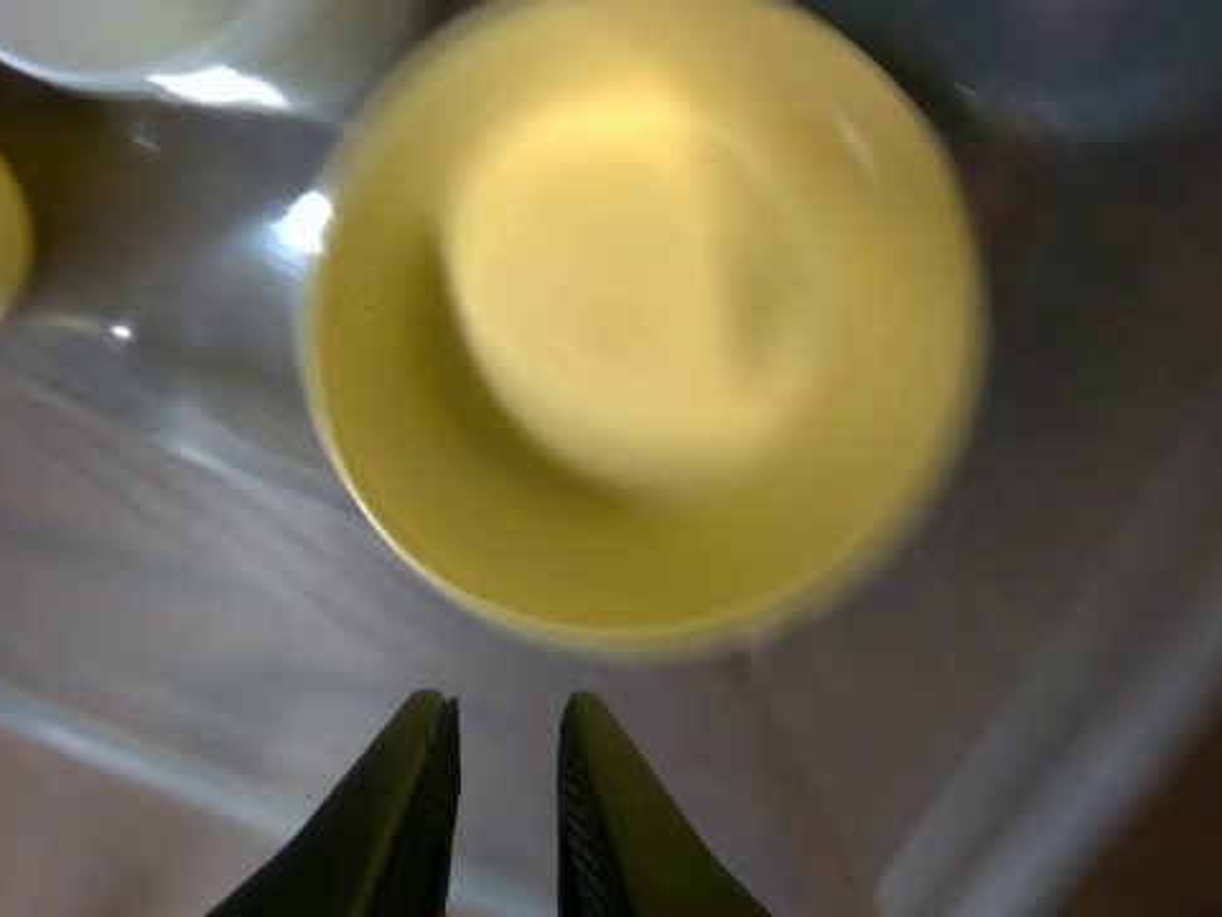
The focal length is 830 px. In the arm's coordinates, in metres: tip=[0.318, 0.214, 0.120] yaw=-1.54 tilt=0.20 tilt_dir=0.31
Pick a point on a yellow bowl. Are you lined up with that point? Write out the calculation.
Yellow bowl: pixel (612, 569)
Spot straight below the gripper: (525, 511)
Offset right in the picture ≈ 0.020 m
Offset up in the picture ≈ -0.011 m
Picture right, in the arm's axes = (cos(yaw), sin(yaw)) = (cos(-1.54), sin(-1.54)) = (0.031, -1.000)
Picture up, in the arm's axes = (-sin(yaw), cos(yaw)) = (1.000, 0.031)
Move = offset right × picture right + offset up × picture up = 0.020 × (0.031, -1.000) + (-0.011) × (1.000, 0.031) = (-0.010, -0.020) m
Goal = tip + move = (0.318, 0.214) + (-0.010, -0.020) = (0.308, 0.194) m
Distance to move = √((-0.010)² + (-0.020)²) = 0.022 m
Lined up (within 0.02 m)? 0.022 ≥ 0.02, so no
